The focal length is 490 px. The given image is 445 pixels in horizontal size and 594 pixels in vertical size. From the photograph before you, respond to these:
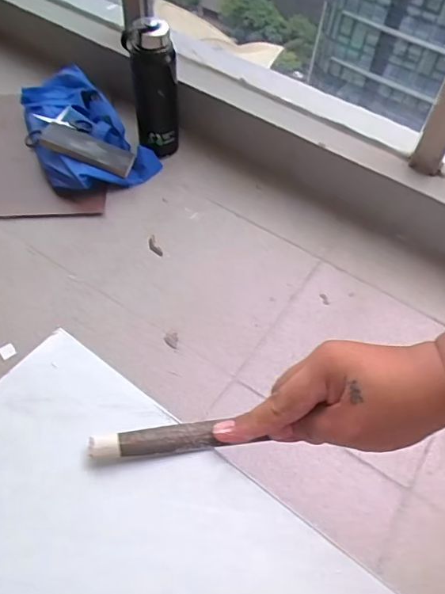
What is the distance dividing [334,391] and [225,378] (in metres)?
0.488

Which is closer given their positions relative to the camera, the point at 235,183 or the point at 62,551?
the point at 62,551

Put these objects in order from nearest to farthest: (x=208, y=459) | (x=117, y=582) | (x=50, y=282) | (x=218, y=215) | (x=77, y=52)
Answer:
(x=117, y=582)
(x=208, y=459)
(x=50, y=282)
(x=218, y=215)
(x=77, y=52)

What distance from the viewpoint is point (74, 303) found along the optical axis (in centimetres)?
84.8

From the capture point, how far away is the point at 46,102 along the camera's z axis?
1.083 m

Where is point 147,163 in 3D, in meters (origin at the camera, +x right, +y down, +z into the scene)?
(-0.159, -0.283, 1.040)

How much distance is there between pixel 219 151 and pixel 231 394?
1.823 feet

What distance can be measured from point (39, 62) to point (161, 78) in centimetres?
53.1

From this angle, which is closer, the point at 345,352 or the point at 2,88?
the point at 345,352

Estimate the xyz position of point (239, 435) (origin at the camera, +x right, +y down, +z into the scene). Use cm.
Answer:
(1.1, 9.3, 32.9)

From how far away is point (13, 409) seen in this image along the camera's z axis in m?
0.347

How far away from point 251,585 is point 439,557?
49.0 centimetres

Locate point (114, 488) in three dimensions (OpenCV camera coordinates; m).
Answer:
(-0.070, 0.124, 0.319)

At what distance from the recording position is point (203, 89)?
1.043 metres

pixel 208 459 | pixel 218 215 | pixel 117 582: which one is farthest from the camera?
pixel 218 215

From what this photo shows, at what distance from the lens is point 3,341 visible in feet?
2.631

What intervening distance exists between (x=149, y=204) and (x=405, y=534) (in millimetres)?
723

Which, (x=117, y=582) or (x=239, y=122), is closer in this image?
(x=117, y=582)

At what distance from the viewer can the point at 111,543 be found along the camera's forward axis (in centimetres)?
30.1

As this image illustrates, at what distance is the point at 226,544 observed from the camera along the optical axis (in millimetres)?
307

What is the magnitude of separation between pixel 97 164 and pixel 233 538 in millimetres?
844

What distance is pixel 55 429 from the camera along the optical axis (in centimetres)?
34.1

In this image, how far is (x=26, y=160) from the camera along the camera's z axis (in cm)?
106.0
